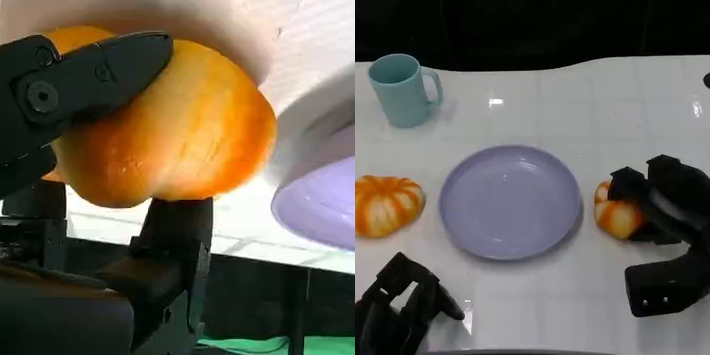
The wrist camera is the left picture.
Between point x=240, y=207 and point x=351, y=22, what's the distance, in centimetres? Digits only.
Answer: 19.9
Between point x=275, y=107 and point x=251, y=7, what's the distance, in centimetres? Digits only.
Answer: 5.8
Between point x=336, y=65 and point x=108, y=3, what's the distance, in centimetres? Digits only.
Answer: 8.0
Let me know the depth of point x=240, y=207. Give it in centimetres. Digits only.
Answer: 31.7
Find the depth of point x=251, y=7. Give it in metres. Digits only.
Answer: 0.128
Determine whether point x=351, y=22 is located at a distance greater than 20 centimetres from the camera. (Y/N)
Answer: N
